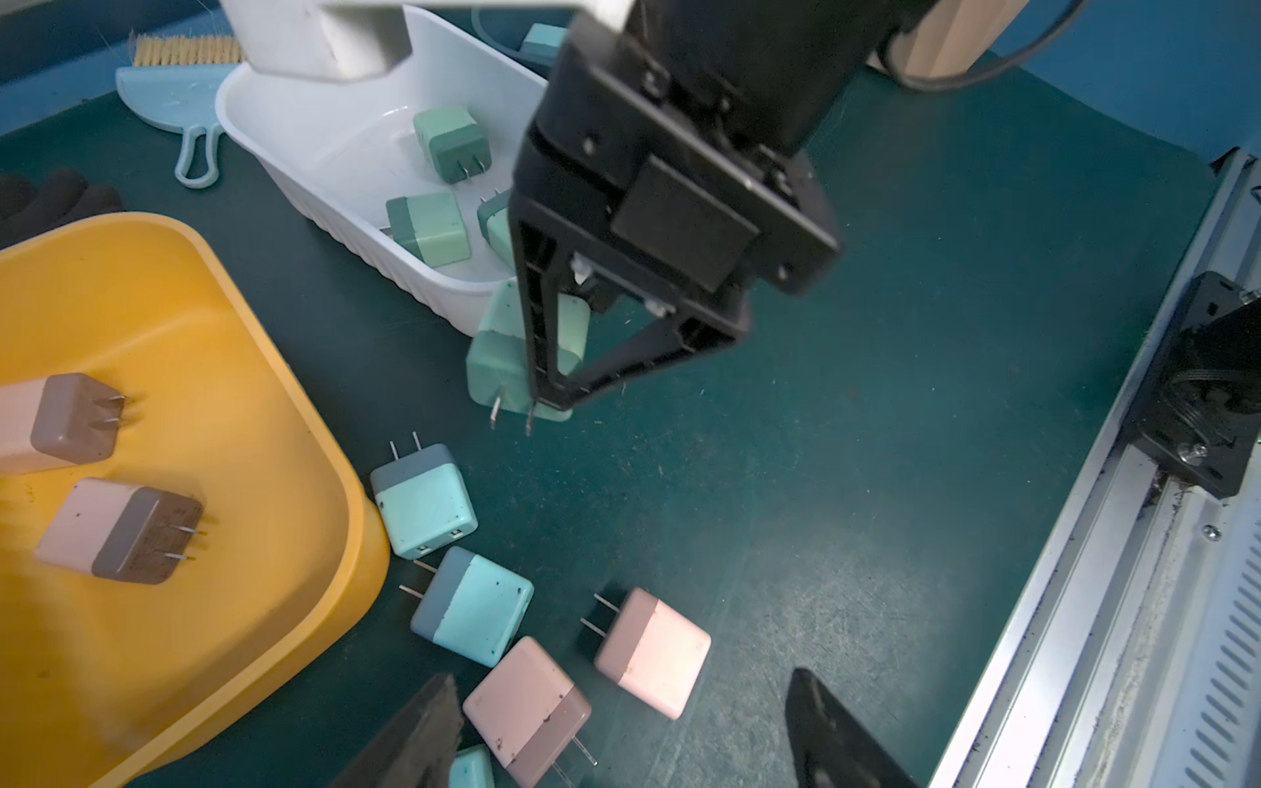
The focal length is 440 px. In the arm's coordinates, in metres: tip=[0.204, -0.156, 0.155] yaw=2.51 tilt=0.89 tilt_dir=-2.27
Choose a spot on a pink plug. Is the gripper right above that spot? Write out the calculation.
Pink plug: at (526, 710)
Spot straight below the gripper: (604, 650)
Error right in the picture ≈ -0.033 m
Error up in the picture ≈ -0.022 m
Picture right, in the arm's axes = (cos(yaw), sin(yaw)) = (cos(2.51), sin(2.51)) = (-0.807, 0.590)
Picture up, in the arm's axes = (-sin(yaw), cos(yaw)) = (-0.590, -0.807)
Move = error right · picture right + error up · picture up = -0.033 · (-0.807, 0.590) + (-0.022) · (-0.590, -0.807) = (0.040, -0.002) m
Target = tip + move = (0.204, -0.156) + (0.040, -0.002) = (0.244, -0.158) m
Length of the move = √(0.040² + (-0.002)²) = 0.040 m
Lined up (within 0.02 m)? 0.040 ≥ 0.02, so no
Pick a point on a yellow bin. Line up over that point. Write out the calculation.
Yellow bin: at (355, 491)
Spot straight below the gripper: (604, 650)
Error right in the picture ≈ -0.104 m
Error up in the picture ≈ 0.057 m
Picture right, in the arm's axes = (cos(yaw), sin(yaw)) = (cos(2.51), sin(2.51)) = (-0.807, 0.590)
Picture up, in the arm's axes = (-sin(yaw), cos(yaw)) = (-0.590, -0.807)
Move = error right · picture right + error up · picture up = -0.104 · (-0.807, 0.590) + 0.057 · (-0.590, -0.807) = (0.050, -0.107) m
Target = tip + move = (0.204, -0.156) + (0.050, -0.107) = (0.254, -0.263) m
Length of the move = √(0.050² + (-0.107)²) = 0.118 m
Already lined up (within 0.02 m)? 0.118 ≥ 0.02, so no
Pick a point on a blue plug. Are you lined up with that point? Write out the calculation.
Blue plug: at (422, 501)
Spot straight below the gripper: (604, 650)
Error right in the picture ≈ -0.092 m
Error up in the picture ≈ 0.063 m
Picture right, in the arm's axes = (cos(yaw), sin(yaw)) = (cos(2.51), sin(2.51)) = (-0.807, 0.590)
Picture up, in the arm's axes = (-sin(yaw), cos(yaw)) = (-0.590, -0.807)
Move = error right · picture right + error up · picture up = -0.092 · (-0.807, 0.590) + 0.063 · (-0.590, -0.807) = (0.037, -0.105) m
Target = tip + move = (0.204, -0.156) + (0.037, -0.105) = (0.241, -0.261) m
Length of the move = √(0.037² + (-0.105)²) = 0.111 m
Lined up (within 0.02 m)? 0.111 ≥ 0.02, so no
